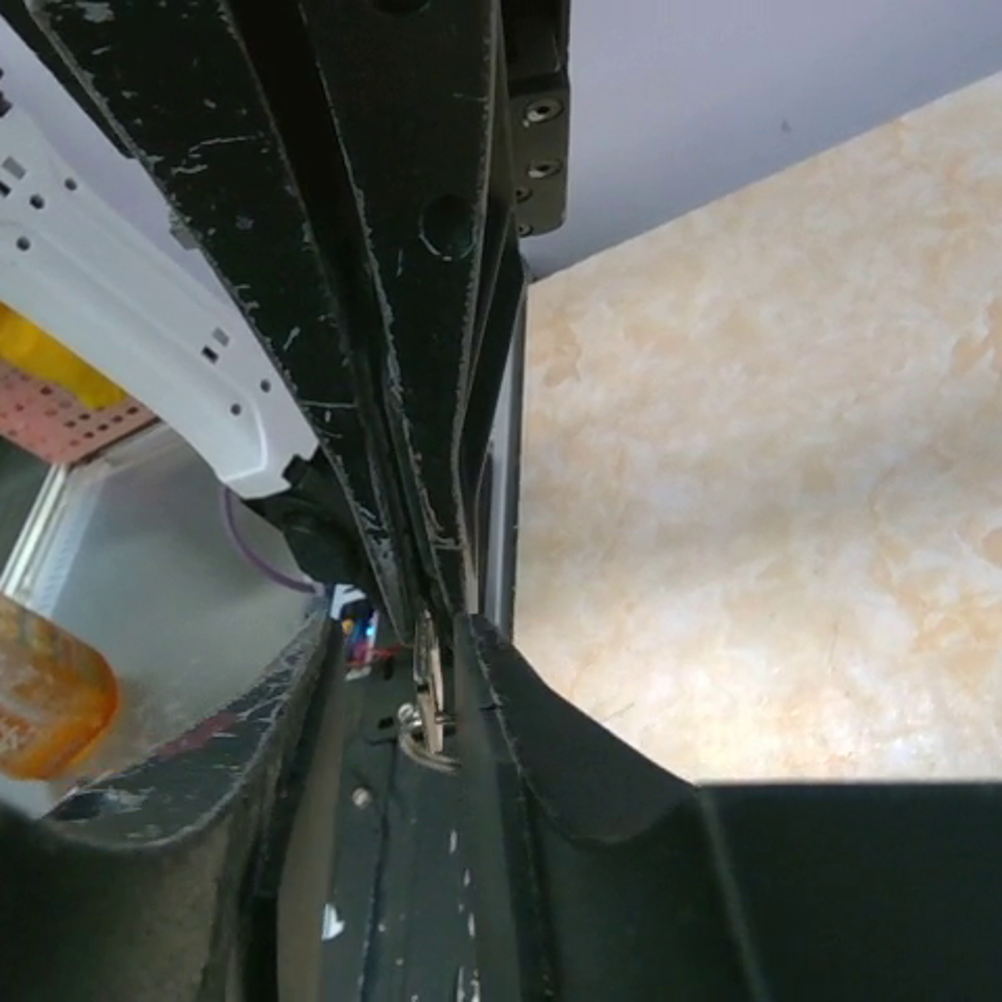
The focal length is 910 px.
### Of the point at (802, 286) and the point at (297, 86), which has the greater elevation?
The one that's higher is the point at (297, 86).

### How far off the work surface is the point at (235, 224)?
The point at (235, 224) is 13 in above the work surface.

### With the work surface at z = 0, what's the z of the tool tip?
The fingertips are 11 in off the work surface.

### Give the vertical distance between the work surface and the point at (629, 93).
The point at (629, 93) is 3 in above the work surface.

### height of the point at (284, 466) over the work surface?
Measured up from the work surface, the point at (284, 466) is at 6 in.

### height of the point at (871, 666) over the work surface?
Relative to the work surface, the height of the point at (871, 666) is 0 in.

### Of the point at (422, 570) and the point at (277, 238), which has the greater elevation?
The one that's higher is the point at (277, 238).

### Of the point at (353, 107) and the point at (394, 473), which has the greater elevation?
The one that's higher is the point at (353, 107).

